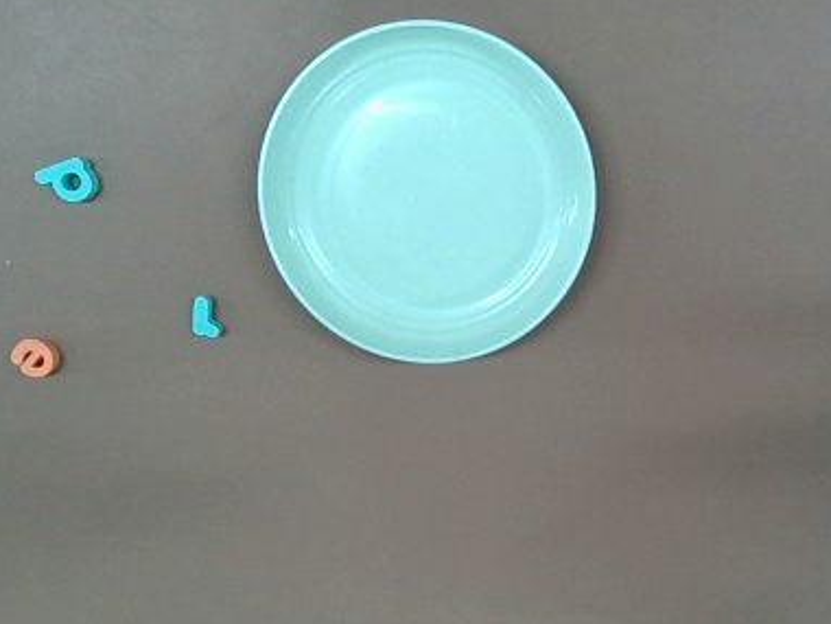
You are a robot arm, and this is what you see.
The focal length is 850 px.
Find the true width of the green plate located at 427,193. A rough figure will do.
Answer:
0.20 m.
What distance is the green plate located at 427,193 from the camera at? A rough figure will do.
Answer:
0.52 m.
